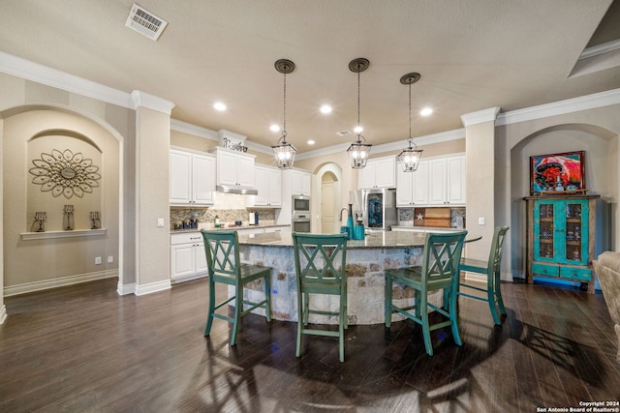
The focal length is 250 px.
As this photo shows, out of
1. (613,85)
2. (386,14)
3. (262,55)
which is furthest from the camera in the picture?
(613,85)

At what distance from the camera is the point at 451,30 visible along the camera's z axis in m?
2.30

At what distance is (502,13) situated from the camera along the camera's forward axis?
211cm

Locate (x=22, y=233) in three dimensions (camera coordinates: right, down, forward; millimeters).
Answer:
(-4267, 403, 3678)

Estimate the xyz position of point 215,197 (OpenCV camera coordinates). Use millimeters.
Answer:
(-1985, -183, 5203)

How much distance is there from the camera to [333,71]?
9.71 ft

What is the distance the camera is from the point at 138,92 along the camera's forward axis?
3518 mm

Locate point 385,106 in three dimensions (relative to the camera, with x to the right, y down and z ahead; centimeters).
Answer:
(121, -160, 398)

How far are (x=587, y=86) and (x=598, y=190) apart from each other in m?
1.69

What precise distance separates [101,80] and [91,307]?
2.92 m

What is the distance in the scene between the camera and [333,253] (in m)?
2.00

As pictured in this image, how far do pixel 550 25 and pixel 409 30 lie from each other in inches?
50.6

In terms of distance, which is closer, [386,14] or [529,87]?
[386,14]

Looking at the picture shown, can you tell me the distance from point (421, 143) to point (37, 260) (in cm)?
731

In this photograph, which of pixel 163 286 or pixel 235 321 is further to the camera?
pixel 163 286

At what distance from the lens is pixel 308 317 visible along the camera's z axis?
2607 mm

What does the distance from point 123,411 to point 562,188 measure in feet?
20.0

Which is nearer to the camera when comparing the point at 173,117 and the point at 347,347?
the point at 347,347

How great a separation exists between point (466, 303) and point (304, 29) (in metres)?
3.65

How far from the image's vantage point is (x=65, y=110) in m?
3.27

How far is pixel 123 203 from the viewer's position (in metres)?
3.64

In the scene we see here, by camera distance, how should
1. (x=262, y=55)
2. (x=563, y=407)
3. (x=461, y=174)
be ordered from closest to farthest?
1. (x=563, y=407)
2. (x=262, y=55)
3. (x=461, y=174)

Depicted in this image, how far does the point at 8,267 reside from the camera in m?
3.52
